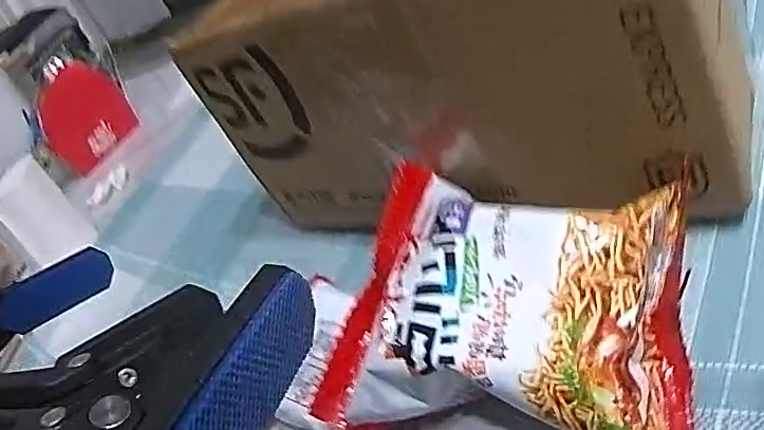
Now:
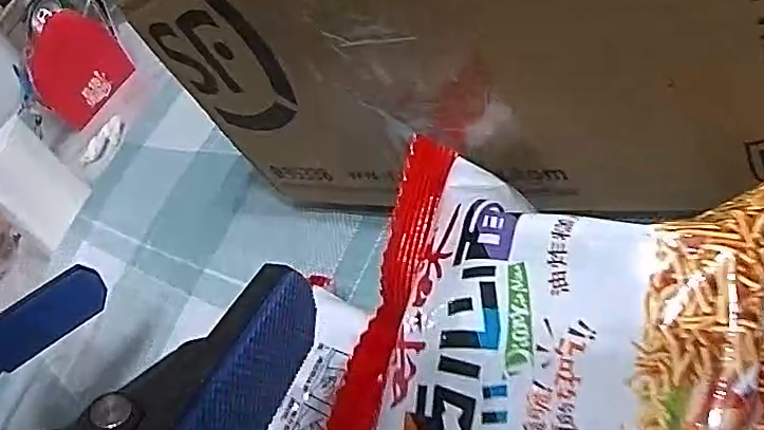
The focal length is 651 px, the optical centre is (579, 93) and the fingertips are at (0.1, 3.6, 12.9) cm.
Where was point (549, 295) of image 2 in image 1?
[492, 259]
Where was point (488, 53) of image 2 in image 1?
[459, 100]
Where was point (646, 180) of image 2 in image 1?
[570, 189]
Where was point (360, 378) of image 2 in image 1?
[352, 335]
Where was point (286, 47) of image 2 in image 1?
[309, 90]
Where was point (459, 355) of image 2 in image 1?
[426, 299]
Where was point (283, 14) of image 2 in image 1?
[308, 64]
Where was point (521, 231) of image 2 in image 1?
[475, 217]
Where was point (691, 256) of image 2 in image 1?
[591, 232]
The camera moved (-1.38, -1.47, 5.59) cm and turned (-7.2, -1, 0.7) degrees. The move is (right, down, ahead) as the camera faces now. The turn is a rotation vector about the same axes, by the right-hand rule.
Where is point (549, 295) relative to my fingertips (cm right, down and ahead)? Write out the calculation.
Match in image 1: (492, 259)
Lens distortion: small
With the camera's turn undone = (492, 259) rotated by (7.2, 1, -0.7) degrees = (507, 175)
Parallax in y = 175 − 295 = -120 px
Pixels from centre = 175 − 93 = 82 px
Depth = (focal length × move down − pixels from centre × move ahead) / parallax = (651 × (-1.47) − 82 × 5.59) / (-120) = (-956.97 − 458.38) / (-120) = -1415.35 / (-120) = 11.8 cm
Right of the camera = (x − centre x) × depth / focal length = (549 − 579) × 11.8 / 651 = -0.5 cm
Down from the camera = (y − centre y) × depth / focal length = (295 − 93) × 11.8 / 651 = 3.7 cm
From the fingertips = (right, down, depth) − fingertips = (-0.5, 3.7, 11.8) − (0.1, 3.6, 12.9) = (-0.6, 0.1, -1.1) cm
Between the fingers? yes
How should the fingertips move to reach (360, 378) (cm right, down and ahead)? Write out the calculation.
Match in image 1: (352, 335)
Lens distortion: significant, but it mostly cancels in the depth
With the camera's turn undone = (352, 335) rotated by (7.2, 1, -0.7) degrees = (375, 247)
Parallax in y = 247 − 378 = -131 px
Pixels from centre = 247 − 93 = 154 px
Depth = (focal length × move down − pixels from centre × move ahead) / parallax = (651 × (-1.47) − 154 × 5.59) / (-131) = (-956.97 − 860.86) / (-131) = -1817.83 / (-131) = 13.9 cm
Right of the camera ≈ -5.2 cm
Down from the camera ≈ 6.8 cm
From the fingertips = (right, down, depth) − fingertips = (-5.2, 6.8, 13.9) − (0.1, 3.6, 12.9) = (-5.3, 3.2, 1.0) cm
Between the fingers? no
